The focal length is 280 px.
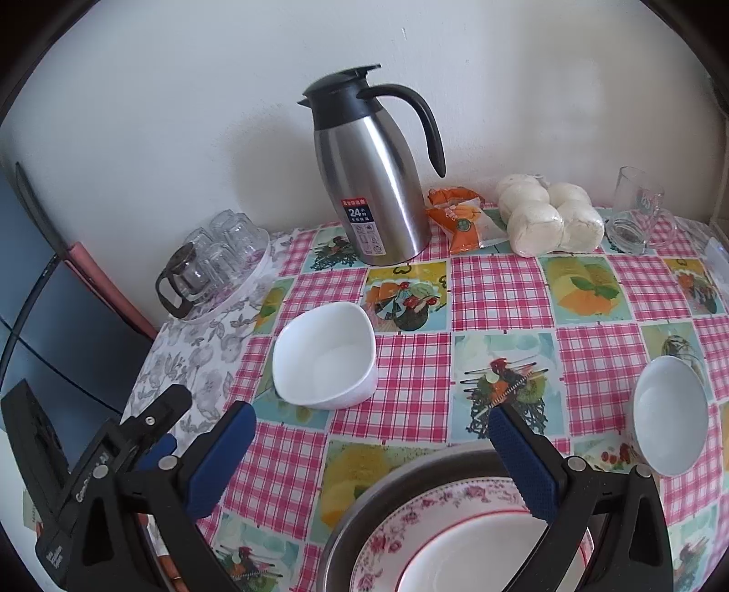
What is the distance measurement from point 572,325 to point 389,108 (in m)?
0.409

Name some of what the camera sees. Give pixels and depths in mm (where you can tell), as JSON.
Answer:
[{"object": "white bowl", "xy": [326, 359], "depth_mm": 337}, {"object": "tabletop", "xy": [496, 291], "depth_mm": 318}, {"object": "silver jug", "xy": [374, 181], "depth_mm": 309}, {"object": "metal pan", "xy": [364, 514], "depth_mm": 176}, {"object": "small bowl", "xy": [670, 415]}]

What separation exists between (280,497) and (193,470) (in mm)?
239

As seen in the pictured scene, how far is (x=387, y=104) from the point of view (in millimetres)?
347

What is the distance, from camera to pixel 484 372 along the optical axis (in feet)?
0.876

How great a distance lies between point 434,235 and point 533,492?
1.327 feet

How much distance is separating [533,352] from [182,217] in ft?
2.717

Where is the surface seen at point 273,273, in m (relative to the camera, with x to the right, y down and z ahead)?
(-0.179, -0.089, 0.492)

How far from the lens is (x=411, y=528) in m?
0.173

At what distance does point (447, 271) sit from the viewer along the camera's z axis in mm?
365

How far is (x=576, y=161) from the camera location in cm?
33.4

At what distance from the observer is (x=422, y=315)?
0.335 meters

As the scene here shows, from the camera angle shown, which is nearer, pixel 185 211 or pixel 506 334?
pixel 506 334

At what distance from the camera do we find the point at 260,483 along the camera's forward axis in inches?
10.32

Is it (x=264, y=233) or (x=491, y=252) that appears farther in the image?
(x=264, y=233)

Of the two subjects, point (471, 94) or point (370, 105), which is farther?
point (471, 94)

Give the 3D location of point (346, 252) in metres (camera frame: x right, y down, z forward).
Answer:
(-0.038, -0.114, 0.458)

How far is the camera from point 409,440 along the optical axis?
253 mm
